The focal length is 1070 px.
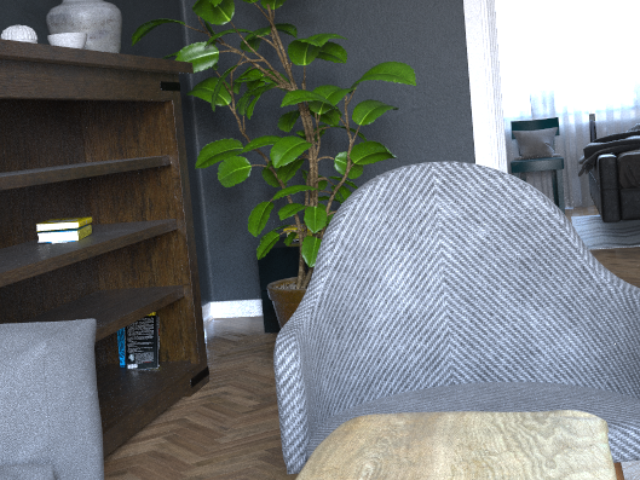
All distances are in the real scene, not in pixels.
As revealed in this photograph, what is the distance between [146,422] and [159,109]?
3.78 feet

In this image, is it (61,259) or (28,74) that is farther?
(61,259)

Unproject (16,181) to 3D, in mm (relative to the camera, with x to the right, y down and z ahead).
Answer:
(-767, -147, 2692)

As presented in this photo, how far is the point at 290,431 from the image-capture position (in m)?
1.68

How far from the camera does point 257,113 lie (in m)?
5.20

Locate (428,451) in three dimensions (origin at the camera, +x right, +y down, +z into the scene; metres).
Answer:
(0.11, 0.22, 1.13)

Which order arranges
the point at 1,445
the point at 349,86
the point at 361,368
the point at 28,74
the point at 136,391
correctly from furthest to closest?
the point at 349,86
the point at 136,391
the point at 28,74
the point at 361,368
the point at 1,445

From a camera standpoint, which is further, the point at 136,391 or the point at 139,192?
the point at 139,192

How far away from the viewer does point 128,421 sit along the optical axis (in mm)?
3209

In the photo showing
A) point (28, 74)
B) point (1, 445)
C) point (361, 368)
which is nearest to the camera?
point (1, 445)

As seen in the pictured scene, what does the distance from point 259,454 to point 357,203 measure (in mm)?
1298

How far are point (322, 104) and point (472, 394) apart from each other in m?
2.34

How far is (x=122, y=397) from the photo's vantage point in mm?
3452

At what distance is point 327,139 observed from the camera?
16.9 ft

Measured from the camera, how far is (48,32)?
3.46 m

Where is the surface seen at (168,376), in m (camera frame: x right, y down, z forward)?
(-0.52, 0.47, 3.69)

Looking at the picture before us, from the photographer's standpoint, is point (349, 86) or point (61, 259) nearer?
point (61, 259)

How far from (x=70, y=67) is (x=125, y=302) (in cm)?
93

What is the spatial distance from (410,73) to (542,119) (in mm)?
5784

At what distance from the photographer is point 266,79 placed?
411 cm

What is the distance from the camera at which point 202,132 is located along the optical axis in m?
5.27

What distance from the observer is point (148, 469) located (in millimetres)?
2958

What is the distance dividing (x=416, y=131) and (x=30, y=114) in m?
2.08
